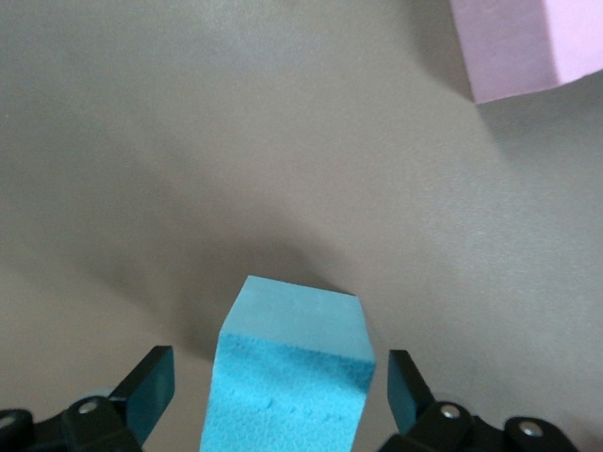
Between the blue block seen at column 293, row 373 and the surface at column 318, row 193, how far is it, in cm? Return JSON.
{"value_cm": 8.5}
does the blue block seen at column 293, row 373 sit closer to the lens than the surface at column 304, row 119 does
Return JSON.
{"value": true}
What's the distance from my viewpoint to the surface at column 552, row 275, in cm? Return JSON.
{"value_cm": 18.8}
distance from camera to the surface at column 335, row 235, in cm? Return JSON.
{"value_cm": 18.5}
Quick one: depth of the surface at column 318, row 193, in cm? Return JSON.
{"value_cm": 18.0}
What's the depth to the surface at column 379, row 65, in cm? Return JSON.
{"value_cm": 16.6}
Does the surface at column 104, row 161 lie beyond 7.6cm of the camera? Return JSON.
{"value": true}
